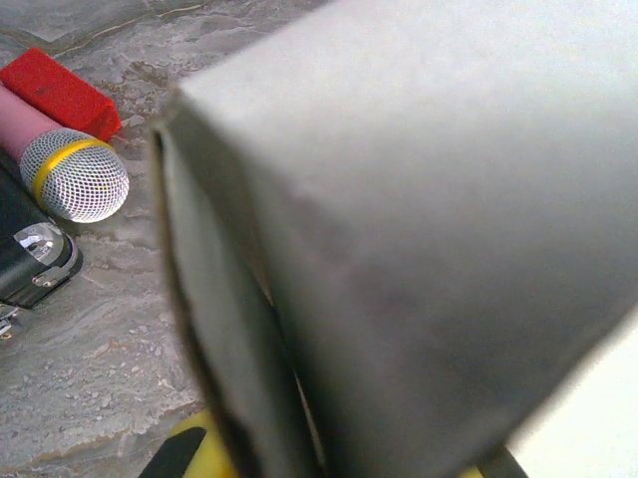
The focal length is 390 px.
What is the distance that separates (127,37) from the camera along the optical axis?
0.296 metres

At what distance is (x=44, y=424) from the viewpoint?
0.217 metres

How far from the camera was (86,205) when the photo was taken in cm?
22.0

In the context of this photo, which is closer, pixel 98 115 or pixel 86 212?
pixel 86 212

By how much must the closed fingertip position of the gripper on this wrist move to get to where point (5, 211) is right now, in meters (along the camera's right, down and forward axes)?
(-0.152, -0.048, 0.090)

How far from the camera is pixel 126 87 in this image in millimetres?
285

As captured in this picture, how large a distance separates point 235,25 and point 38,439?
0.322 metres

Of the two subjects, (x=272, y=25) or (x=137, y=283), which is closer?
(x=137, y=283)

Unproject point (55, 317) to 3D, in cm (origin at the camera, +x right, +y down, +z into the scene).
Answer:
(-16.1, 4.7, 23.3)

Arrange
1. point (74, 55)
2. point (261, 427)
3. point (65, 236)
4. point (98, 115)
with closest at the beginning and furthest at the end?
point (261, 427) < point (65, 236) < point (98, 115) < point (74, 55)

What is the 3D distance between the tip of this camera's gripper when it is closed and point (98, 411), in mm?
198

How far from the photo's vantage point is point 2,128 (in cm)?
22.1

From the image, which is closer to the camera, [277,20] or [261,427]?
[261,427]

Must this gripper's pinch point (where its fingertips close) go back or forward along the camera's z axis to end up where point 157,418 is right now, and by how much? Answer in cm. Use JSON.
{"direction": "forward", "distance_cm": 13.9}

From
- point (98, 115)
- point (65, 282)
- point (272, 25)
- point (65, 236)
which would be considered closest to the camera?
point (65, 236)

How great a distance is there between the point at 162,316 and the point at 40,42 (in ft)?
0.712

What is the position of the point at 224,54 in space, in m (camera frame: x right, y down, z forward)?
(-0.080, -0.150, 0.314)

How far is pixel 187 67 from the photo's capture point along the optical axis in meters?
0.302

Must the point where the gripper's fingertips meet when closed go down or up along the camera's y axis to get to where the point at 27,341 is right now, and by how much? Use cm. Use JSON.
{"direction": "down", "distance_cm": 2.4}

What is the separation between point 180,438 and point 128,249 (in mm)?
222

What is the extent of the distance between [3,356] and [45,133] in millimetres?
129

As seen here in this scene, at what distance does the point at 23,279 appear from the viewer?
0.616 ft

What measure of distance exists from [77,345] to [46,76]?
16.8 cm

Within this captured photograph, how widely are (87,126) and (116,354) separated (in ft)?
0.465

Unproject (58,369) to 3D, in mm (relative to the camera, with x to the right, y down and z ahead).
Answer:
(-155, 76, 226)

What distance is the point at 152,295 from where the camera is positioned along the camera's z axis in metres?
0.250

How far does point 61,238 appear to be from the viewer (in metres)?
0.198
